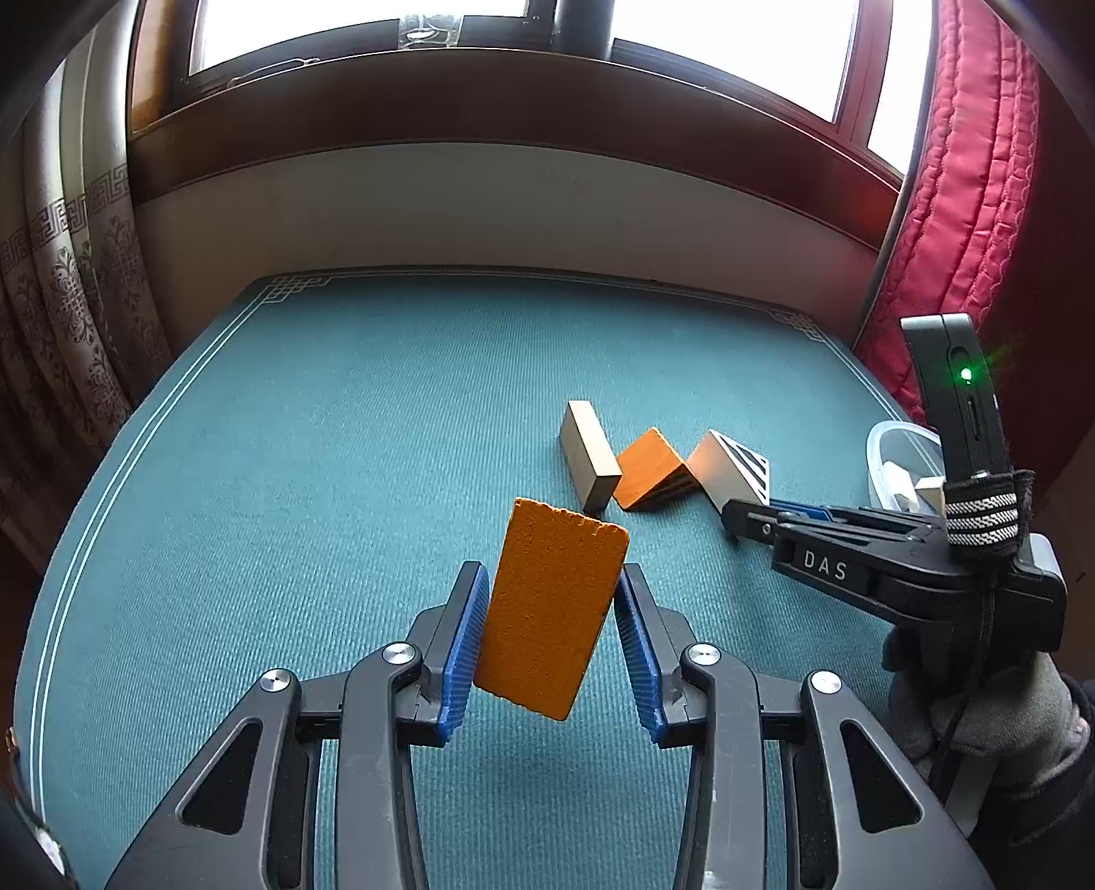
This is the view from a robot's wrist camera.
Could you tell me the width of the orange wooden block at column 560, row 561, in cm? 2.9 cm.
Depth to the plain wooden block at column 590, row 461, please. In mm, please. 209 mm.
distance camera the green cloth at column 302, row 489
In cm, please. 20.4 cm.
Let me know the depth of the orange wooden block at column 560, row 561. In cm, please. 10.0 cm.
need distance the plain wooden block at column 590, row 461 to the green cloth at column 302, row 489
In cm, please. 15.7 cm.
